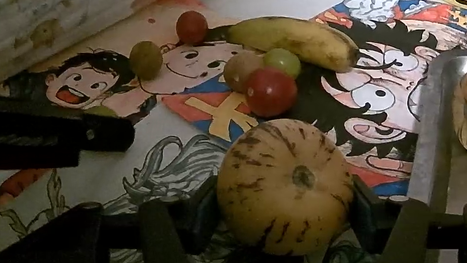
**Is the yellow striped melon narrow enough to fit between gripper fingers opened all the way to 2.5 cm? Write 1 for yes and 0 for no.**
0

**What 3D move in camera directions (left/right, up/down, forward/back) takes the metal tray at (441, 73) to the position of the yellow striped melon at (285, 194)? I need it in centimeters.**
Left 11.0 cm, then down 4.7 cm, then back 12.9 cm.

